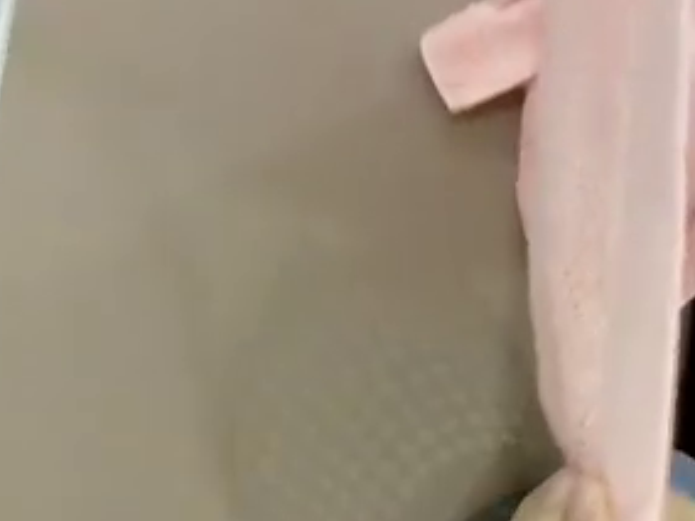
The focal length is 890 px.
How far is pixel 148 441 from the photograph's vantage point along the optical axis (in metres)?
0.62

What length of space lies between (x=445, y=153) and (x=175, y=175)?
0.689ft

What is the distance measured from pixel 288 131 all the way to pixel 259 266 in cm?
10.3

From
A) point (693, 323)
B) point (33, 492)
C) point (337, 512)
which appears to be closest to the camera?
point (33, 492)

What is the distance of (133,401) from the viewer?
2.022 ft

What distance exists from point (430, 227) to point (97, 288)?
0.842 feet

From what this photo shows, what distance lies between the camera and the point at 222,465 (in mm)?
634

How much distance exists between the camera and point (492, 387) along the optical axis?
2.295 ft

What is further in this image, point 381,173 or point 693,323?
point 693,323

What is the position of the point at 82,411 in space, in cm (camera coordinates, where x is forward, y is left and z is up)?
(60.5, 18.9, -10.5)

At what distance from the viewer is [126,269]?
2.026 ft

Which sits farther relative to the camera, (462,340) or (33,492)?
(462,340)

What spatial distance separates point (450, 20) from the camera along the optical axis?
2.238 ft

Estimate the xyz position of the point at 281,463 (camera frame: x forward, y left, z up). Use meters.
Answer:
(0.647, 0.049, -0.150)

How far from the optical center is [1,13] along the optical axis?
72.9cm

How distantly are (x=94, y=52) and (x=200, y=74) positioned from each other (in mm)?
79

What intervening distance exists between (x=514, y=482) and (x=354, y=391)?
6.33 inches

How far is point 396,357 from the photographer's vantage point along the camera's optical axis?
0.68 meters

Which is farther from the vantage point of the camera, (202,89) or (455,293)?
(455,293)

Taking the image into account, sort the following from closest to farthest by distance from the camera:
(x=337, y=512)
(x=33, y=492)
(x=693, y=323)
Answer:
(x=33, y=492) < (x=337, y=512) < (x=693, y=323)

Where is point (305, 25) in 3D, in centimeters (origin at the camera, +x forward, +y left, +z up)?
(66.1, 3.1, 17.9)

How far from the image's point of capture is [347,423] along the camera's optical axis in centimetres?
66.4

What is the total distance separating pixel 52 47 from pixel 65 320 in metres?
0.20
